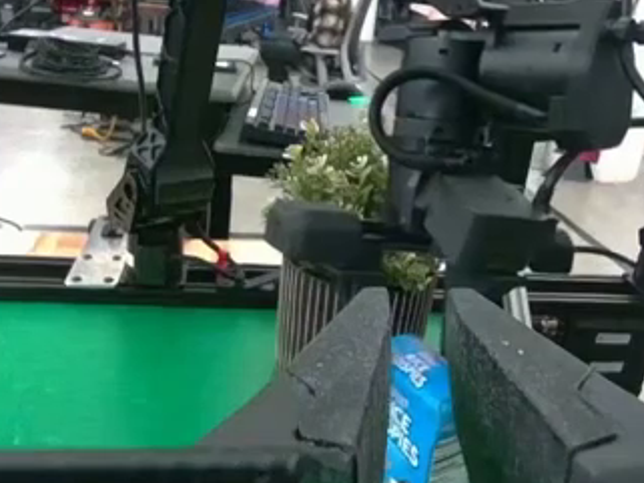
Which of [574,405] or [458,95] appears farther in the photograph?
[458,95]

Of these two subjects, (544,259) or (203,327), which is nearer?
(544,259)

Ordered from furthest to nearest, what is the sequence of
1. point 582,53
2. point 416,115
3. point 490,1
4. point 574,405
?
point 416,115 > point 490,1 > point 582,53 > point 574,405

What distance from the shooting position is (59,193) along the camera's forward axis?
321.2 cm

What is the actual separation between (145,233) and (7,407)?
8.21 inches

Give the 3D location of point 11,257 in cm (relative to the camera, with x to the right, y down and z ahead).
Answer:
(-33.0, 1.6, 71.3)

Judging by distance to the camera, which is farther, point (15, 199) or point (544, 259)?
point (15, 199)

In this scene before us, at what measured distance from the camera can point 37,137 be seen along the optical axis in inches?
156.09

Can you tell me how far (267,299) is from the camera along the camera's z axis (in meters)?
0.70

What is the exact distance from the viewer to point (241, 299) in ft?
2.28

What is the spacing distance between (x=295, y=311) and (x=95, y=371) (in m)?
0.18

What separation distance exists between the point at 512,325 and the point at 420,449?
31.3 cm

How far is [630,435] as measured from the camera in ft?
0.20

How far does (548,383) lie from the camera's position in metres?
0.07

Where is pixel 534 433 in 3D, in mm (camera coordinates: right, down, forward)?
(22, 20, 67)

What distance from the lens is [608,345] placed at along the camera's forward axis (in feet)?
2.51

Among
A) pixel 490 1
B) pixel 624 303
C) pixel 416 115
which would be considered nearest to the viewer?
pixel 490 1

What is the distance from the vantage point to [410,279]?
48.3 cm

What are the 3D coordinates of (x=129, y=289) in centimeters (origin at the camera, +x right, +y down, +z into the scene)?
(-19.3, 4.8, 67.2)

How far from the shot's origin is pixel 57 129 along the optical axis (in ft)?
13.61

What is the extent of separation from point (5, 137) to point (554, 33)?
411.0cm

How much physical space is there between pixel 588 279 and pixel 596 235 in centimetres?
285.1

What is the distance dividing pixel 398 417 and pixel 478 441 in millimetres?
320
